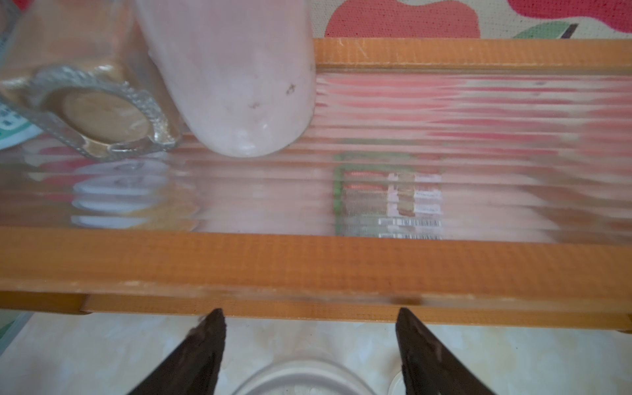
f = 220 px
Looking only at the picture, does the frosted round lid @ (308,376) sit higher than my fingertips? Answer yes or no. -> No
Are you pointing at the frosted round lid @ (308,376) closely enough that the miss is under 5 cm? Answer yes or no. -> No
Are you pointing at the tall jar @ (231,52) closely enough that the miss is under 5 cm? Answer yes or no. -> No
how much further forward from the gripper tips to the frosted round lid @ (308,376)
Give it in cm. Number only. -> 3.9
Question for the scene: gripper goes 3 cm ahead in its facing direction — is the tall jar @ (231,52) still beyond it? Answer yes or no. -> No
